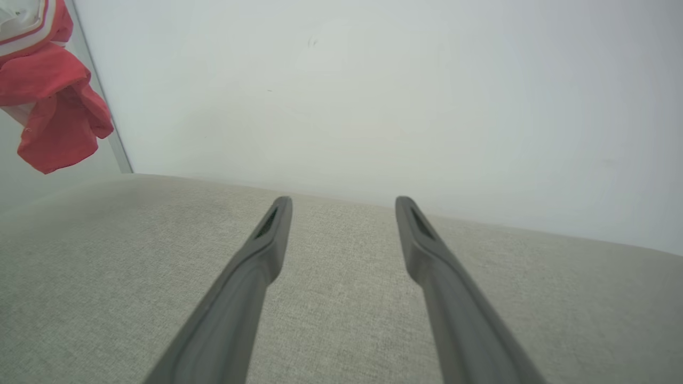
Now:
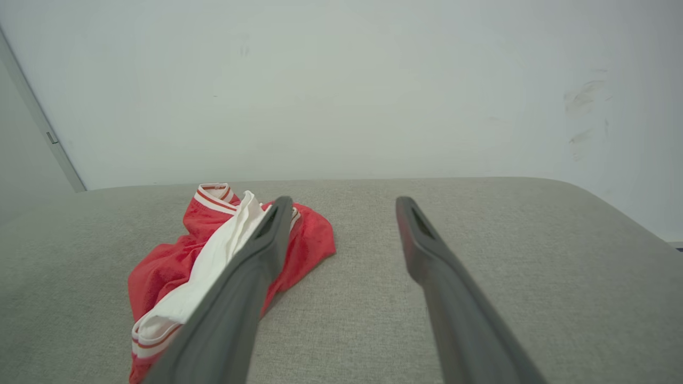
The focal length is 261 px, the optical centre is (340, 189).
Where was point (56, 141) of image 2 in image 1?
[110, 116]
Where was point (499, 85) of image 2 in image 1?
[631, 121]
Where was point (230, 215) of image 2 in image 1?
hidden
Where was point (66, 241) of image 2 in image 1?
[80, 240]
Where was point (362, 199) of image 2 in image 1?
hidden
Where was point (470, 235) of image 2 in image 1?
[614, 355]
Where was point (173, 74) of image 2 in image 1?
[231, 62]
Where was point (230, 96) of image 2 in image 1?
[288, 93]
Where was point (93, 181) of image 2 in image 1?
[139, 162]
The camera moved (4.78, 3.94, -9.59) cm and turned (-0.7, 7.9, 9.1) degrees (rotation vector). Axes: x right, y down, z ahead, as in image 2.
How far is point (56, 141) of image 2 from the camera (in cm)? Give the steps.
Match in image 1: (110, 116)
Lens distortion: too large to triangulate
Estimated depth ≈ 74.8 cm
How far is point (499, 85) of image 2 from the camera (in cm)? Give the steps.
Match in image 1: (631, 121)
Lens distortion: too large to triangulate
Estimated depth ≈ 54.9 cm
